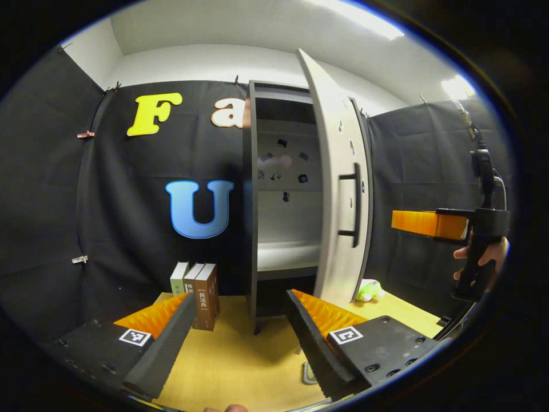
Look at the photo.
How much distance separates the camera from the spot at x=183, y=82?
74.3 cm
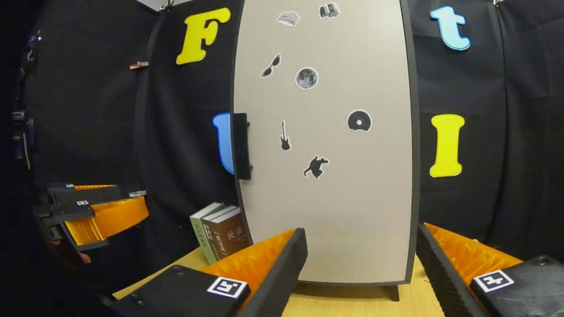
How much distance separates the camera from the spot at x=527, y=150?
47.3 cm
